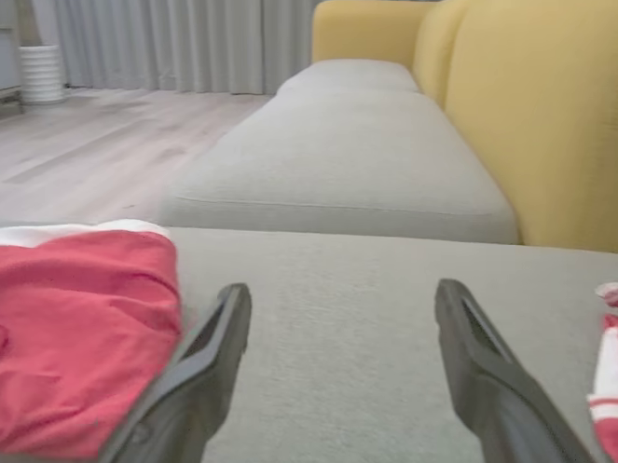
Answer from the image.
The point at (214, 72) is at a depth of 383.8 centimetres.
The depth at the point at (340, 404) is 25.2 centimetres.
Along the camera's viewing axis, the point at (534, 125) is 70.0 centimetres out.
Measured from the camera, the point at (429, 234) is 66.0 centimetres away.
The 3D distance between the point at (429, 234) and the point at (214, 72) comes to 355.2 centimetres.
The point at (277, 33) is farther from the camera than the point at (20, 319) by 342.0 centimetres.
